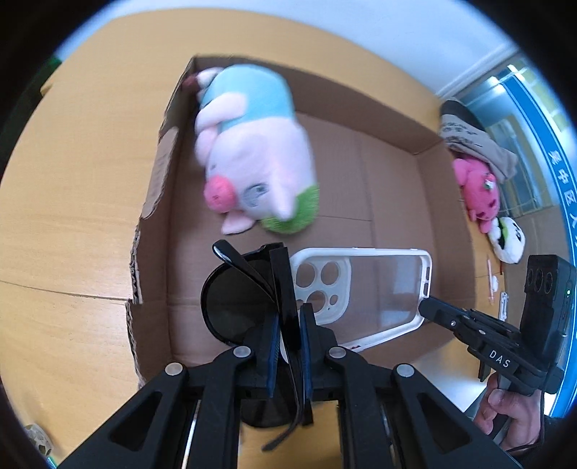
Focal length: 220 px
- Which is at less depth: the surface at (320,78) or the surface at (471,186)?
- The surface at (320,78)
- Along the camera's viewing axis, how much farther is the surface at (321,427) than the surface at (163,319)?
- 1.7in
- The surface at (391,136) vs the surface at (425,116): is the first one farther from the camera? Answer yes or no.
- No
- How far off is the surface at (424,394) from whoever took this picture?
- 2.0in
- Find the real distance, not the image one, between the surface at (320,78) and the surface at (391,136).
- 6.7in
- The surface at (321,427) and the surface at (425,116): distance?
- 29.6in
